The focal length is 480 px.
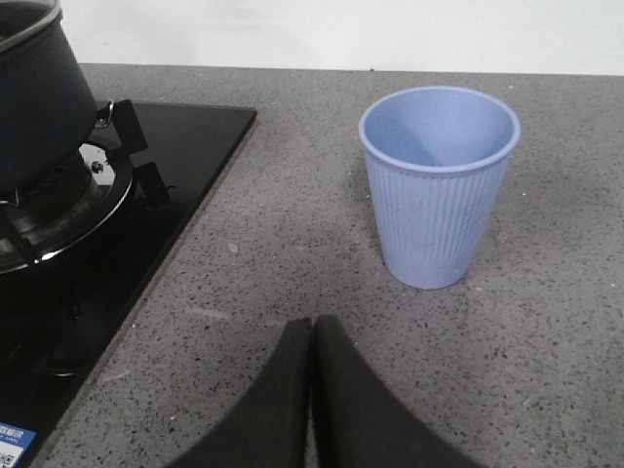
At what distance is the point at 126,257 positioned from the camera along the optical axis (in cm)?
34.7

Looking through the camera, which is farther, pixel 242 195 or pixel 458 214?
pixel 242 195

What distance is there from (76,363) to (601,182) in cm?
38.7

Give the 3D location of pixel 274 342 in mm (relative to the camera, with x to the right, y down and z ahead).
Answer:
(-25, 72, 291)

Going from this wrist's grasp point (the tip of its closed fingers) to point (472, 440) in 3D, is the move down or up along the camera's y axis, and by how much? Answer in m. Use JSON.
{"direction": "down", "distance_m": 0.075}

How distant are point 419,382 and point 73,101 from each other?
0.292 meters

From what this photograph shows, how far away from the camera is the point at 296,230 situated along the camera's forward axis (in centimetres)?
36.1

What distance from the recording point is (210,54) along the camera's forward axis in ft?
1.906

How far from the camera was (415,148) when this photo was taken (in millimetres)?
289

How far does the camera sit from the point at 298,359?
3.58 inches

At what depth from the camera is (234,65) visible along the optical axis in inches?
22.88

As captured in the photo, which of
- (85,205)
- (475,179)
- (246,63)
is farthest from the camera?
(246,63)

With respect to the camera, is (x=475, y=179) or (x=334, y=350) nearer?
(x=334, y=350)

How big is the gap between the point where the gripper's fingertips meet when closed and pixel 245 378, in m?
0.173

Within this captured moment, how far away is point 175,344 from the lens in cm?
29.6

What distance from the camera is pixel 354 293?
0.312 meters

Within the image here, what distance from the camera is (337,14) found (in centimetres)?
50.9

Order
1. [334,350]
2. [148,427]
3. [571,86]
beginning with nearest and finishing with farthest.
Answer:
[334,350] → [148,427] → [571,86]

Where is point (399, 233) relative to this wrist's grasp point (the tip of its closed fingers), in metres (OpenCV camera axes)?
(0.047, -0.026, 0.156)

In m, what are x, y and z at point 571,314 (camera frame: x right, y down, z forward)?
(0.152, 0.054, 0.285)

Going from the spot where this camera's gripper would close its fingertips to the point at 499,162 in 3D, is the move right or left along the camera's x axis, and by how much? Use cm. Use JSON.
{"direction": "right", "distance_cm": 8.7}

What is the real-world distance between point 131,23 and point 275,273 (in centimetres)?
41.9

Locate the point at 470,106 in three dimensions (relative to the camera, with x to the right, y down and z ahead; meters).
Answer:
(0.090, -0.068, 0.279)

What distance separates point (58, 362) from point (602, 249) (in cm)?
35.2

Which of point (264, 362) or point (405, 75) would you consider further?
point (405, 75)

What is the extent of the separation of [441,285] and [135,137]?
289 millimetres

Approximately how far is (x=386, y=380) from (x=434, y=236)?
3.32 inches
